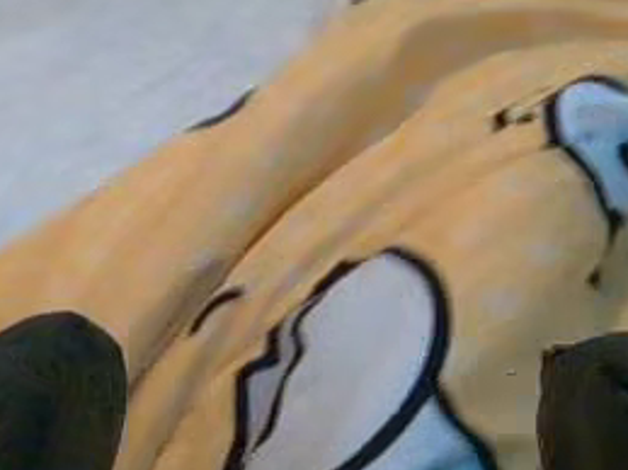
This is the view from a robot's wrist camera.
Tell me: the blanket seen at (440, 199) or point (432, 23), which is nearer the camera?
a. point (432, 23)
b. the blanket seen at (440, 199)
b. the blanket seen at (440, 199)
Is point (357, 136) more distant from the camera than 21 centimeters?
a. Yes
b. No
a. Yes
